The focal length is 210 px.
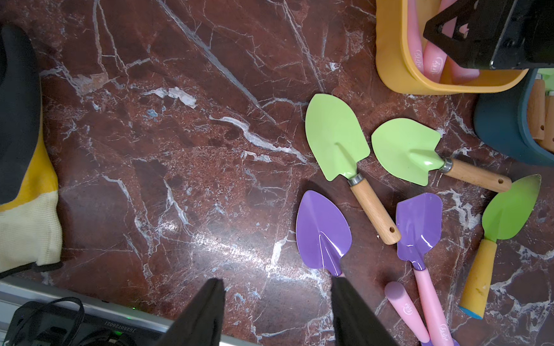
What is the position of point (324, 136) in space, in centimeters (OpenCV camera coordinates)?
(5.8, -4.2, 26.2)

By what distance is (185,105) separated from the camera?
0.24 metres

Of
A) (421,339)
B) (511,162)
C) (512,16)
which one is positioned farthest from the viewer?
(511,162)

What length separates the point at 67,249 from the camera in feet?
0.76

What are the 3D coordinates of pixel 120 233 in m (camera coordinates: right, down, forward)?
(-0.177, 0.064, 0.239)

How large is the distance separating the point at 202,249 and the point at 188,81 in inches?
7.24

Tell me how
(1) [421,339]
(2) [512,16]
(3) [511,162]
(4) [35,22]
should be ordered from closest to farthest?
(2) [512,16], (4) [35,22], (1) [421,339], (3) [511,162]

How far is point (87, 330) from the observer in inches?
9.13

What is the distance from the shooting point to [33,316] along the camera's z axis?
22.1 centimetres

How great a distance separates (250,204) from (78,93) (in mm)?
213

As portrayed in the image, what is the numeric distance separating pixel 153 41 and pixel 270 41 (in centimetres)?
12.8

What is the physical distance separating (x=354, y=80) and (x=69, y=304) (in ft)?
1.34

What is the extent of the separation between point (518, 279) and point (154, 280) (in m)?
0.54

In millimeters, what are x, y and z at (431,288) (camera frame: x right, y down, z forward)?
(208, 146, 289)

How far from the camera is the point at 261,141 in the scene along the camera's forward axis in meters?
0.26

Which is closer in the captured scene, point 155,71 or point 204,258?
point 155,71

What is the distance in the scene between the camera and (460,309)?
0.30m

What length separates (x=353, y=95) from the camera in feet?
0.88

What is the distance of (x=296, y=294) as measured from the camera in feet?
0.92

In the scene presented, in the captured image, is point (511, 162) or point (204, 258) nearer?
point (204, 258)

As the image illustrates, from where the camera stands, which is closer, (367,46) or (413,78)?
(413,78)

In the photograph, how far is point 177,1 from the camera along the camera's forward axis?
0.23 meters

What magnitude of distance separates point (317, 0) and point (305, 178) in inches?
7.95
